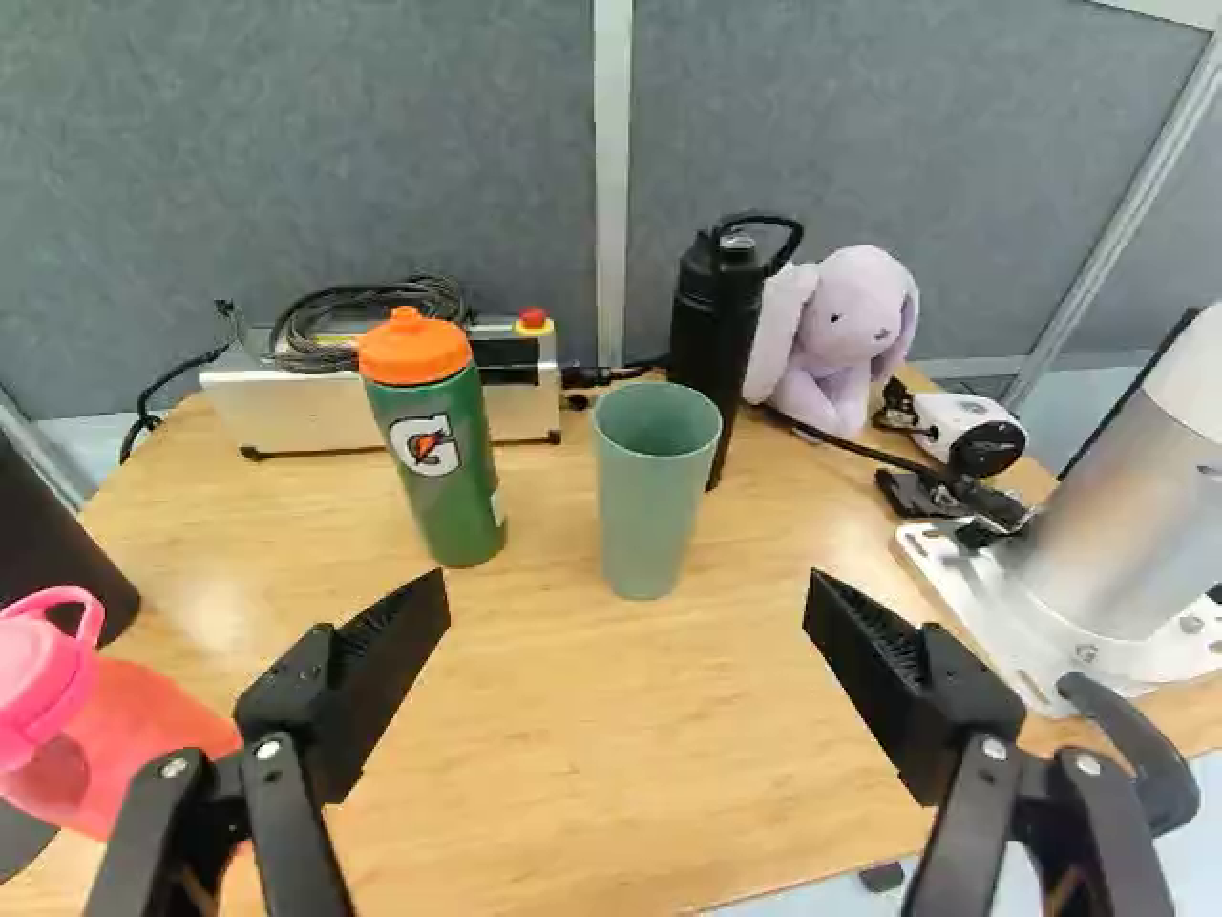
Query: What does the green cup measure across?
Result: Approximately 2.8 inches.
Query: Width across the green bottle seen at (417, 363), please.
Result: Around 2.6 inches across.
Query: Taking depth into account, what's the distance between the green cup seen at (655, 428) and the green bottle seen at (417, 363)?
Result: I'd say 6.8 inches.
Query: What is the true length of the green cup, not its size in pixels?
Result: Maybe 6.8 inches.
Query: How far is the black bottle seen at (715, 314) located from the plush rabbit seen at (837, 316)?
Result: Around 8.0 inches.
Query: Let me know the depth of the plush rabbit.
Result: About 18.9 inches.
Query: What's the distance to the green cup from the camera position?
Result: About 14.1 inches.
